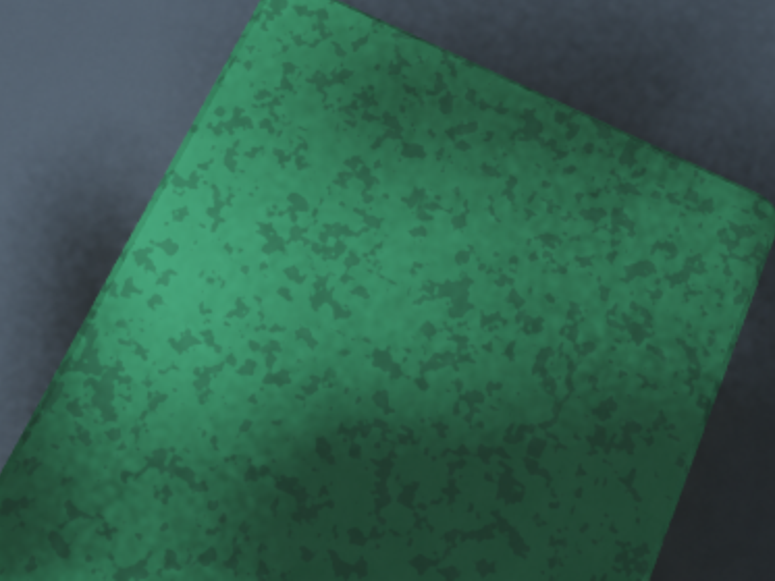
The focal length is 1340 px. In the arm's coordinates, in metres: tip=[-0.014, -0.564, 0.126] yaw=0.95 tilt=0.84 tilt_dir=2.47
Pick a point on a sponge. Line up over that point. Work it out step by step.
Sponge: pixel (385, 335)
Where the gripper would land, going straight down: (285, 438)
Error right in the image: about 0.013 m
Error up in the image: about 0.012 m
Image right, in the arm's axes = (cos(yaw), sin(yaw)) = (cos(0.95), sin(0.95)) = (0.582, 0.813)
Image up, in the arm's axes = (-sin(yaw), cos(yaw)) = (-0.813, 0.582)
Move = error right * image right + error up * image up = 0.013 * (0.582, 0.813) + 0.012 * (-0.813, 0.582) = (-0.002, 0.018) m
Target = tip + move = (-0.014, -0.564) + (-0.002, 0.018) = (-0.016, -0.546) m
Length of the move = sqrt((-0.002)^2 + 0.018^2) = 0.018 m
Lined up already (within 0.02 m)? 0.018 < 0.02, so yes
